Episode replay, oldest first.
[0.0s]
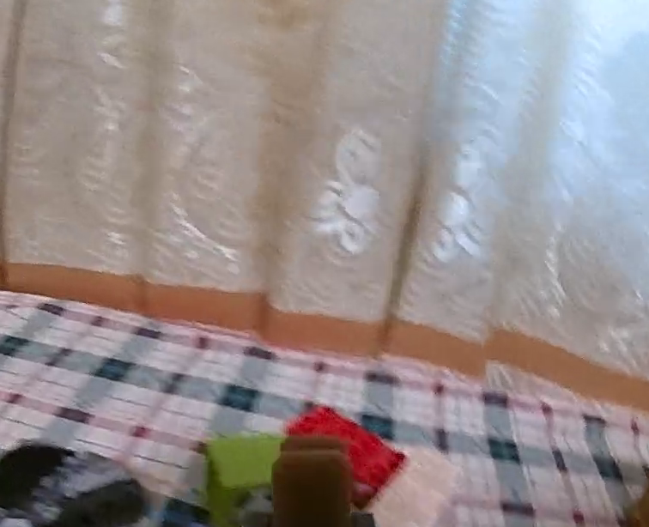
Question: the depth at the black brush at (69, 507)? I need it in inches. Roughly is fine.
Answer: 7 inches

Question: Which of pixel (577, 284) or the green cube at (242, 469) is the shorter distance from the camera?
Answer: the green cube at (242, 469)

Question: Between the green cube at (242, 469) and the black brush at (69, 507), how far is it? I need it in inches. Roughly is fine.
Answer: 3 inches

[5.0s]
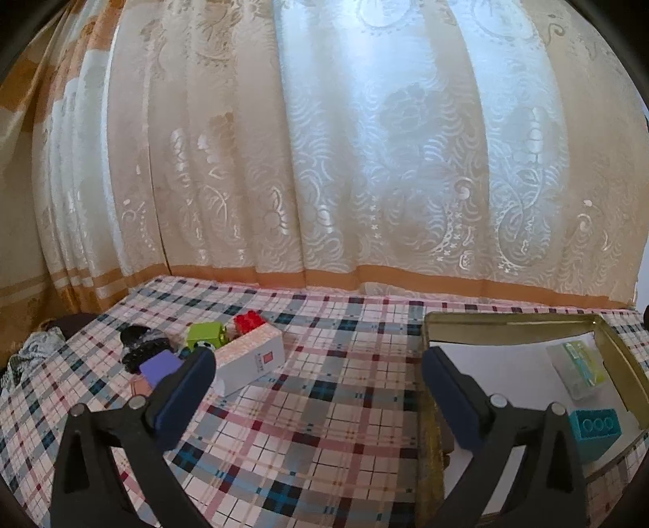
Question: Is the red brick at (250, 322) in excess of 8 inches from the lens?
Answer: yes

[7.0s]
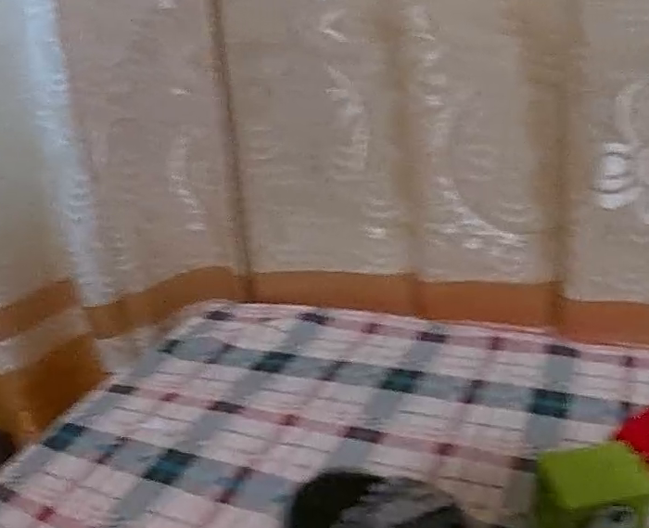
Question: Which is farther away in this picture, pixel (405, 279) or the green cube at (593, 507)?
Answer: pixel (405, 279)

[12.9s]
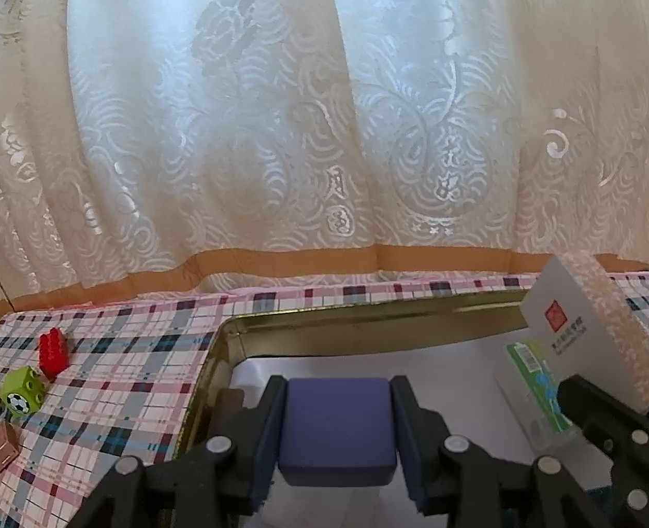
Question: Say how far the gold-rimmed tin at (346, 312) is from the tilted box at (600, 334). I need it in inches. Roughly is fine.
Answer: 6 inches

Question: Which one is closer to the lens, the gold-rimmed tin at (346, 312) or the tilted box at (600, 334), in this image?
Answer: the tilted box

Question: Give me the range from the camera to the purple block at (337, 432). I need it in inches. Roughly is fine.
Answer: 4 inches

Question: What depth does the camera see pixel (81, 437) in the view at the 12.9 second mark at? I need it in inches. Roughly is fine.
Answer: 6 inches

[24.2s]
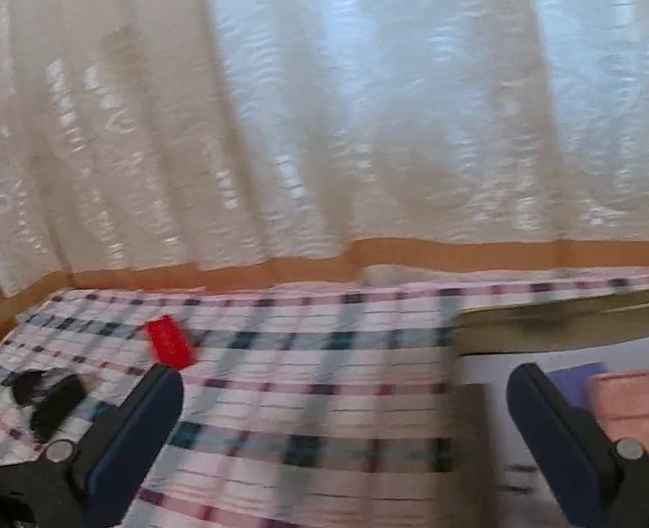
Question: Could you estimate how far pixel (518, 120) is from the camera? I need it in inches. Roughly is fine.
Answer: 10 inches

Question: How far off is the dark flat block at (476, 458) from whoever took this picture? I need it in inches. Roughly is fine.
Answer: 6 inches

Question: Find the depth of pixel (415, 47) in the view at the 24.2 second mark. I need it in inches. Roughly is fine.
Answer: 11 inches

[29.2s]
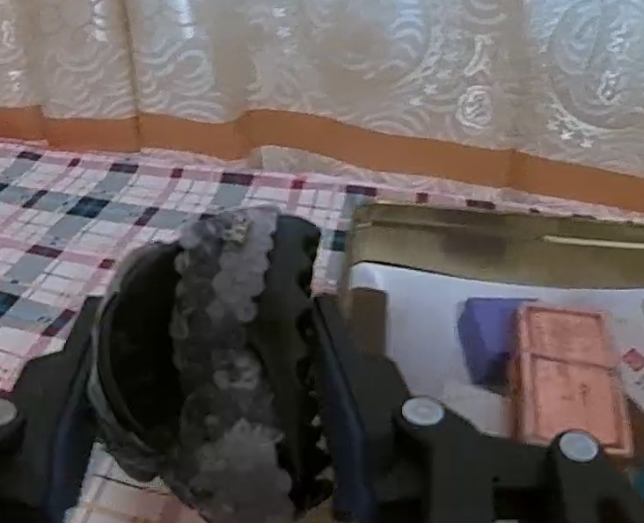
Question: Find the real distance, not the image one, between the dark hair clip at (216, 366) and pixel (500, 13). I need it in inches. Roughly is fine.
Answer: 12 inches

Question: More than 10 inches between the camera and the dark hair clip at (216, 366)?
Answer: no

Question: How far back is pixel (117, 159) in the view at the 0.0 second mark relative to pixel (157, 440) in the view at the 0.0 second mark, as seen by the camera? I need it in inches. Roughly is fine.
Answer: 4 inches

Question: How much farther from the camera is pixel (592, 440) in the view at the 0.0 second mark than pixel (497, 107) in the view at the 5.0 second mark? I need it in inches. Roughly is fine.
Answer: 5 inches

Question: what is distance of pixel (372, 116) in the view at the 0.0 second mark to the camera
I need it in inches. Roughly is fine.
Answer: 13 inches

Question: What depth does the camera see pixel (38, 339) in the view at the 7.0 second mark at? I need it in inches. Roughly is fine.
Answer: 20 inches

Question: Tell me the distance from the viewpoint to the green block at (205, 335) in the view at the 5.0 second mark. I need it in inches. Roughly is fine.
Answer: 10 inches

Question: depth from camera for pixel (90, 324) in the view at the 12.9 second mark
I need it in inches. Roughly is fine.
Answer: 12 inches

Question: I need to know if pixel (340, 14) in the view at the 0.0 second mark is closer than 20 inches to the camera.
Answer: yes

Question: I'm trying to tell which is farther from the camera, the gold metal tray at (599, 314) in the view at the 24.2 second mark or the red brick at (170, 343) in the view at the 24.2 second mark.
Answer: the red brick

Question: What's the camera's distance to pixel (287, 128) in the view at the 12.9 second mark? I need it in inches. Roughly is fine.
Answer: 10 inches

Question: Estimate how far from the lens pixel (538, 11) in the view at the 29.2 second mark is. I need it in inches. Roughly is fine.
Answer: 12 inches

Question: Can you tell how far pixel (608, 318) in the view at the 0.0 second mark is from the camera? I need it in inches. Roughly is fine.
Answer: 14 inches

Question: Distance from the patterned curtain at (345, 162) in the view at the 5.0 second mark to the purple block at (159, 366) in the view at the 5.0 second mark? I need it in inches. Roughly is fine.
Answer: 13 inches

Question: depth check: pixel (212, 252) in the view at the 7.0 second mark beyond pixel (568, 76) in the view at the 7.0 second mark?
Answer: yes

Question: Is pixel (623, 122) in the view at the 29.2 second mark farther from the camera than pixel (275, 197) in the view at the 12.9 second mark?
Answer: yes

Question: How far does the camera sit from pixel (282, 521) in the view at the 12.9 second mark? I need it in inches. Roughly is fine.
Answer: 4 inches

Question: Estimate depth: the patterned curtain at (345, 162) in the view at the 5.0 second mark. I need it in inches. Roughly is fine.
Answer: 12 inches

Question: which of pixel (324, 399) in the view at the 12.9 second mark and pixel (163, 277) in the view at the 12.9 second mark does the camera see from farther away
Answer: pixel (163, 277) in the view at the 12.9 second mark

